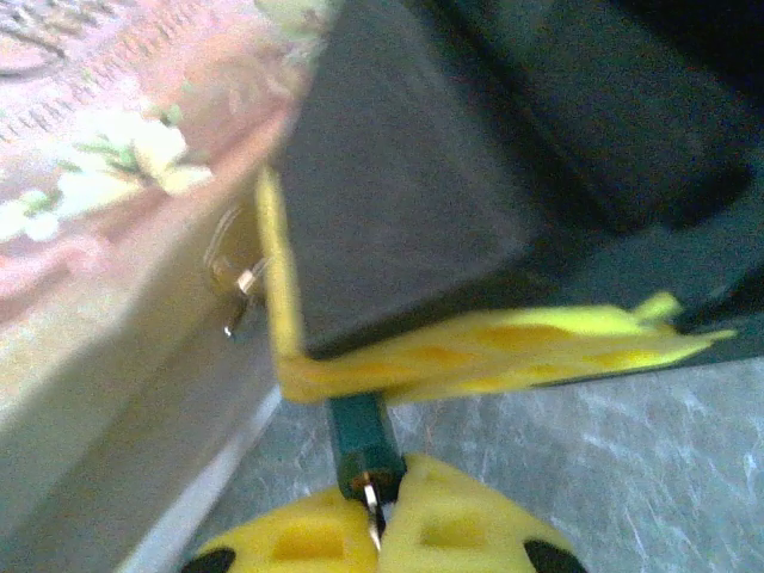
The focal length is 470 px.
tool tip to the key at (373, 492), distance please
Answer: around 0.024 m
